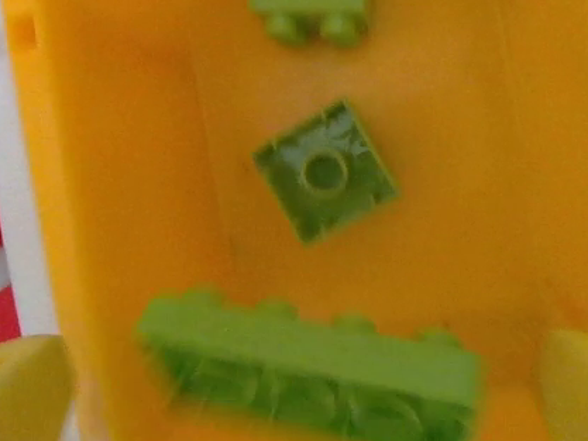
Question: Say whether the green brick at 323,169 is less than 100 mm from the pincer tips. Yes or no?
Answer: yes

